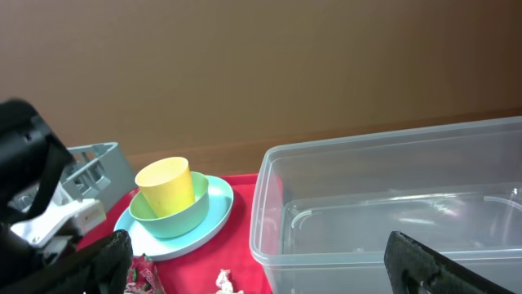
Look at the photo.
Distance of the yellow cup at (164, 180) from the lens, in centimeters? 35.3cm
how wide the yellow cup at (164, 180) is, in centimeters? 6.4cm
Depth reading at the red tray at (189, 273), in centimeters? 31.6cm
